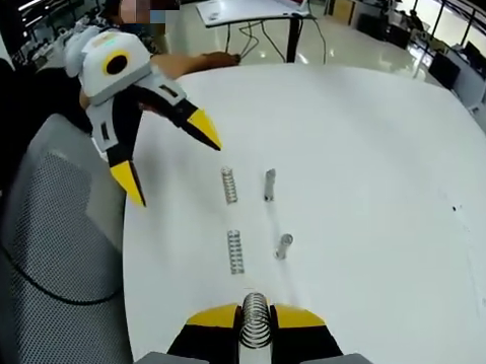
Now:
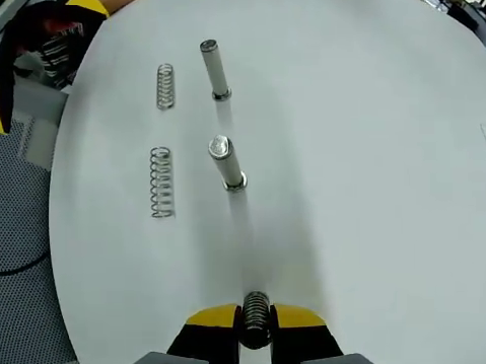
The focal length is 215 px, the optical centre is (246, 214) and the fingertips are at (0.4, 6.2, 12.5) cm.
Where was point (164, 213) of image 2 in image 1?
[238, 272]
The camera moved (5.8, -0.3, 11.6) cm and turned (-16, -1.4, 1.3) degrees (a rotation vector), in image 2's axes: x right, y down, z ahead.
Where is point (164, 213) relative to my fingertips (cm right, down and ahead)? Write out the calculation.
In image 1: (238, 272)
Lens distortion: small
With the camera's turn undone = (238, 272) rotated by (16, 1.4, -1.3) degrees = (244, 211)
Disparity in x = 244 − 164 = 80 px
Pixels from centre = 244 − 246 = -2 px
Depth = (focal length × move right − pixels from centre × move ahead) / disparity = (215 × 5.8 − (-2) × 11.6) / 80 = (1247 − (-23.2)) / 80 = 1270.2 / 80 = 15.9 cm
Right of the camera ≈ -6.4 cm
Down from the camera ≈ -0.1 cm
Offset = (right, down, depth) − fingertips = (-6.4, -0.1, 15.9) − (0.4, 6.2, 12.5) = (-6.8, -6.3, 3.4) cm
Would closing now pinch that exact spot? no
